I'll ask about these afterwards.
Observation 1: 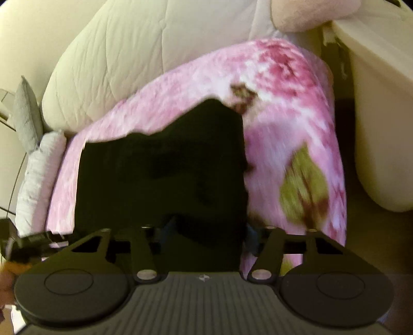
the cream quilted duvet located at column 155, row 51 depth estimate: 331 mm
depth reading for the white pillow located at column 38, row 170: 643 mm
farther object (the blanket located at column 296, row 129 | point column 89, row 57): point column 89, row 57
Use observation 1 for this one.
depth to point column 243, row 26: 260 mm
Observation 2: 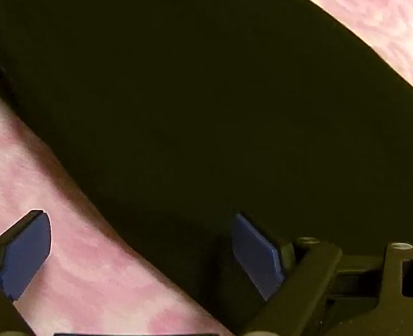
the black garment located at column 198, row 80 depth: 193 mm
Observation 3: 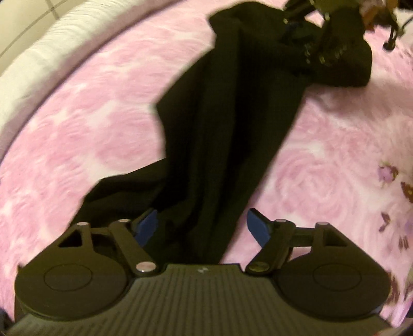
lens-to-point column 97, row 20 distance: 392 mm
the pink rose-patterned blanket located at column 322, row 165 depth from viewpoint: 203 mm
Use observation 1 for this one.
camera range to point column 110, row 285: 47 mm
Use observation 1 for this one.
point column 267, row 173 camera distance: 178 mm
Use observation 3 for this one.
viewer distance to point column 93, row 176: 251 mm
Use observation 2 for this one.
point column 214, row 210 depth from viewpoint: 175 mm
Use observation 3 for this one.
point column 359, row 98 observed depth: 237 mm
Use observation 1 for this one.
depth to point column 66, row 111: 623 mm
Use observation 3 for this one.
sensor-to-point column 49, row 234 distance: 220 mm
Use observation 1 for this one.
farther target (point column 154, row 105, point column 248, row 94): point column 154, row 105
